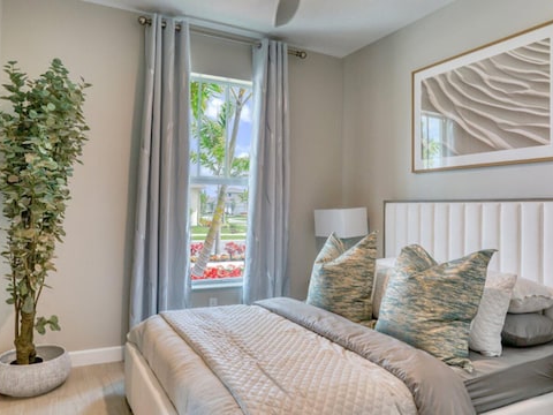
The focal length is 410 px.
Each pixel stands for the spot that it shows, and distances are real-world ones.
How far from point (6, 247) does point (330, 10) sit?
2925 mm

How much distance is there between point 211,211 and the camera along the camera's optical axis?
371 centimetres

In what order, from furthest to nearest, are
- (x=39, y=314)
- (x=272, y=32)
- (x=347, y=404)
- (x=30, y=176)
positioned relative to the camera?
(x=272, y=32)
(x=39, y=314)
(x=30, y=176)
(x=347, y=404)

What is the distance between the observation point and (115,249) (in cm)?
324

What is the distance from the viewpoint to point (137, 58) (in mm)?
3314

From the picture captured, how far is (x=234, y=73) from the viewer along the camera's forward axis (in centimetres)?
370

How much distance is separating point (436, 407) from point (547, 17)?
2301mm

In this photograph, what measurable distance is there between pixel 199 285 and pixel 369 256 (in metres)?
1.72

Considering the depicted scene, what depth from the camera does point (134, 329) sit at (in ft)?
8.28

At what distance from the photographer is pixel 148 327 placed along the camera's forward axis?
2.33 m

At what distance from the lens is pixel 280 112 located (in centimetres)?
373

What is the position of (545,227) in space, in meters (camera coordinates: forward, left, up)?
(2.34, -1.50, -0.11)

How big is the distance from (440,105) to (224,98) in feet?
6.05

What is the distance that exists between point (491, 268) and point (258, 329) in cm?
154

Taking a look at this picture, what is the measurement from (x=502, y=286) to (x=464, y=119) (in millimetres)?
1377

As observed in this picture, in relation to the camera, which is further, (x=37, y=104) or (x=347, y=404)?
(x=37, y=104)

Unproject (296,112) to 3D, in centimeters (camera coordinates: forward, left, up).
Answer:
(397, -19, 91)

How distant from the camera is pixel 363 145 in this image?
393cm

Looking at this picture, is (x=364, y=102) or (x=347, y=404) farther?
(x=364, y=102)

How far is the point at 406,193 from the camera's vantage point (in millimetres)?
3426

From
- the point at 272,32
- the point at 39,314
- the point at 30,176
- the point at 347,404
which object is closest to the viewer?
the point at 347,404

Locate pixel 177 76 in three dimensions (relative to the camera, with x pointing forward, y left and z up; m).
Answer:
(3.36, 0.81, 1.07)

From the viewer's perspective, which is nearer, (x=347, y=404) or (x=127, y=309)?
(x=347, y=404)
